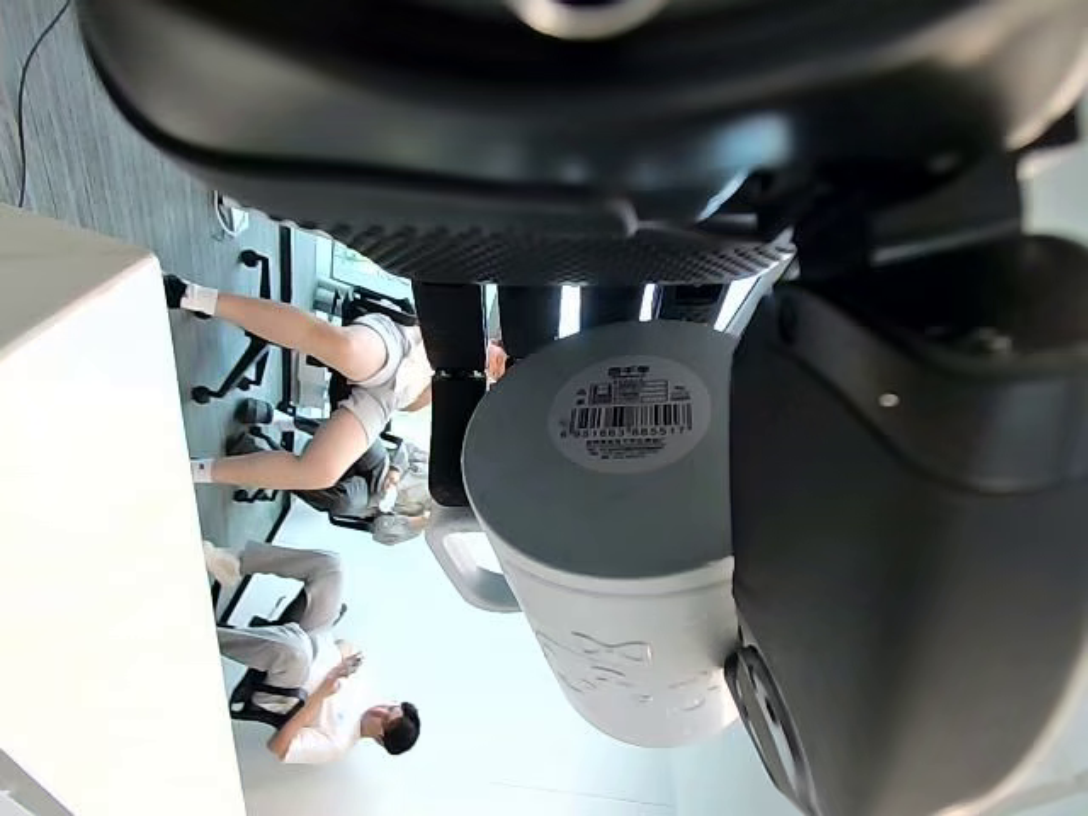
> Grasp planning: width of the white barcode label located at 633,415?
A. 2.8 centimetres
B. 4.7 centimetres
A
